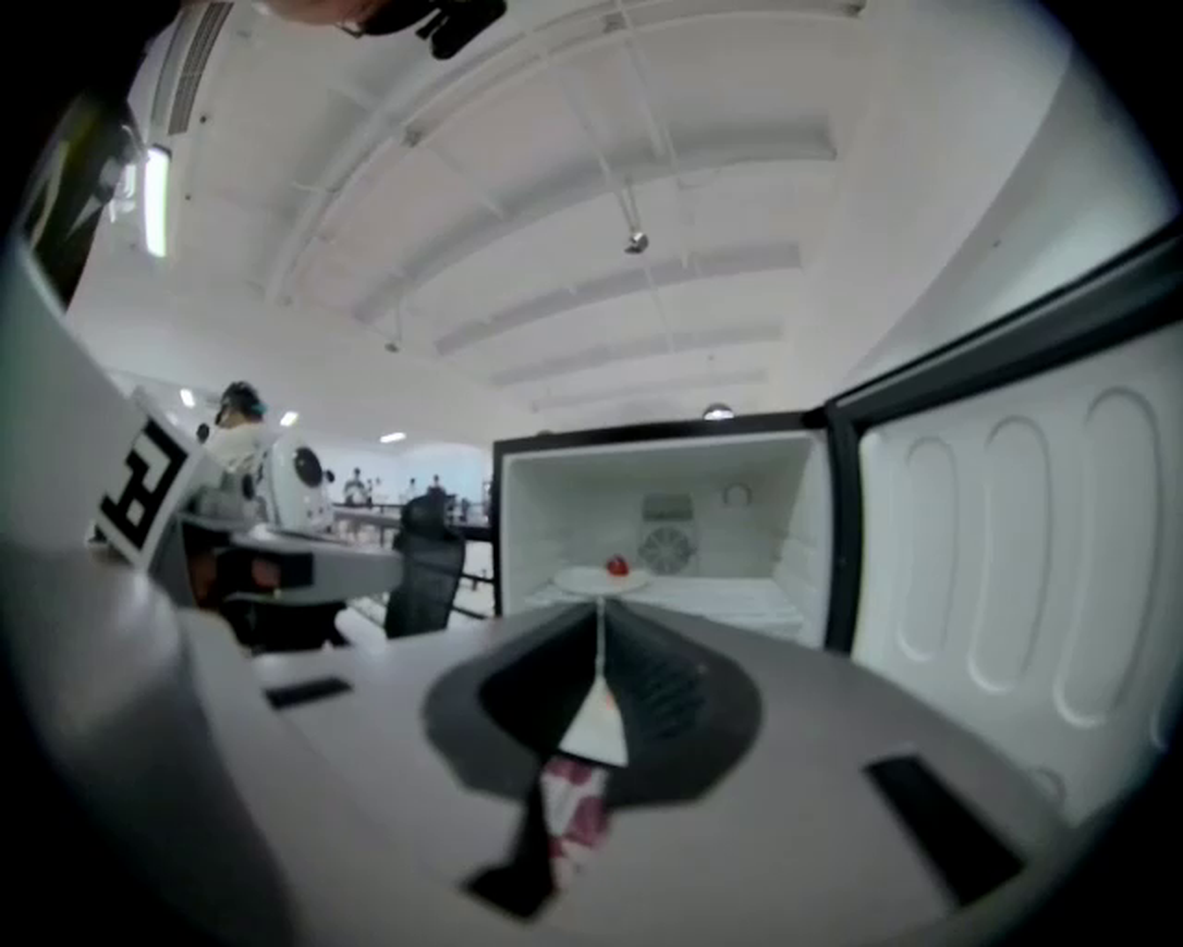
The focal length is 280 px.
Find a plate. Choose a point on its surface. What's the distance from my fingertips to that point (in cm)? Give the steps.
Where the fingertips would meet: at (580, 597), depth ≈ 10.7 cm
Plate: at (581, 579), depth ≈ 41.7 cm
Forward = object depth − fingertip depth = 41.7 − 10.7 = 31.0 cm
Right of the fingertips ≈ -1.9 cm
Down from the fingertips ≈ 12.4 cm
Total distance = √(forward² + right² + down²) = √(31.0² + (-1.9)² + 12.4²) = 33.4 cm
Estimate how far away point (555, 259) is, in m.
2.509
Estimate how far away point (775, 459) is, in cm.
30.3
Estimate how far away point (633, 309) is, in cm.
316.6
